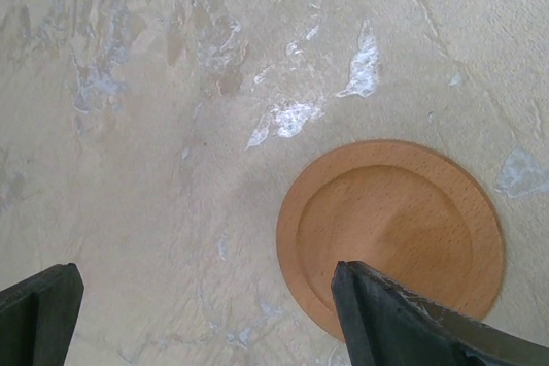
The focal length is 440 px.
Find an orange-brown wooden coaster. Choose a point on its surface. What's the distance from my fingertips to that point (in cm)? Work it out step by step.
Where the fingertips would meet: pixel (208, 273), depth ≈ 14.8 cm
Orange-brown wooden coaster: pixel (387, 208), depth ≈ 17.9 cm
Ahead = object depth - fingertip depth = 17.9 - 14.8 = 3.1 cm
Right of the fingertips ≈ 7.1 cm
Down from the fingertips ≈ -2.1 cm
Distance = sqrt(ahead^2 + right^2 + down^2) = sqrt(3.1^2 + 7.1^2 + (-2.1)^2) = 8.0 cm
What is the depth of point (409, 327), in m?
0.092
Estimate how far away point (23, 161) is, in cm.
29.9
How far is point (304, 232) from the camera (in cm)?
19.8
